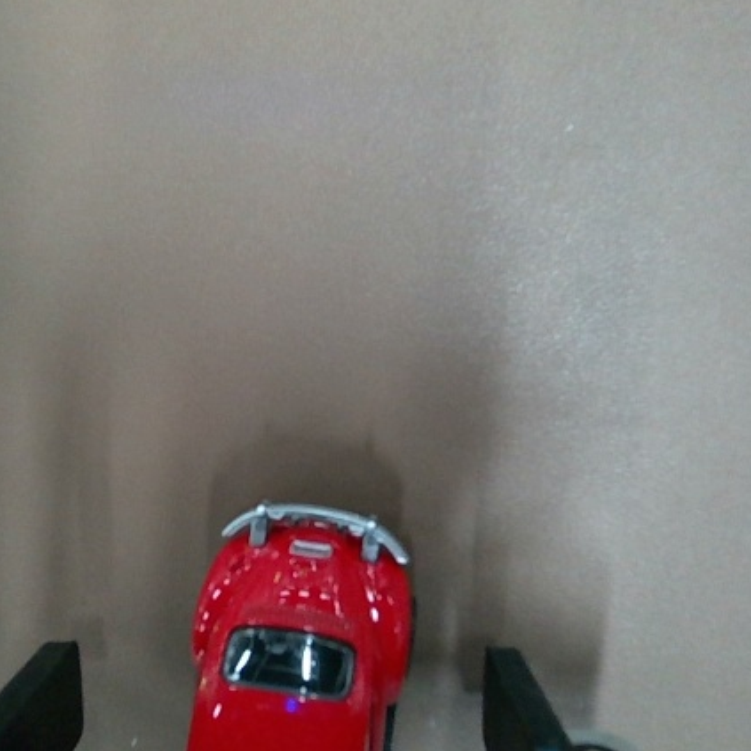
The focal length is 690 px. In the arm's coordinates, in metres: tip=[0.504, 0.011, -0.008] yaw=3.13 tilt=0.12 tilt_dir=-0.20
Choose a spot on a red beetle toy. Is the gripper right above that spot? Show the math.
Red beetle toy: at (293, 682)
Going straight down, the gripper lands at: (289, 664)
Error right in the picture ≈ 0.008 m
Error up in the picture ≈ 0.016 m, after correcting for the viewing angle (in raw pixels, the point is below the landing spot)
Picture right, in the arm's axes = (cos(yaw), sin(yaw)) = (cos(3.13), sin(3.13)) = (-1.000, 0.012)
Picture up, in the arm's axes = (-sin(yaw), cos(yaw)) = (-0.012, -1.000)
Move = error right × picture right + error up × picture up = 0.008 × (-1.000, 0.012) + 0.016 × (-0.012, -1.000) = (-0.008, -0.016) m
Target = tip + move = (0.504, 0.011) + (-0.008, -0.016) = (0.496, -0.005) m
Distance to move = √((-0.008)² + (-0.016)²) = 0.018 m
Lined up (within 0.02 m)? 0.018 < 0.02, so yes
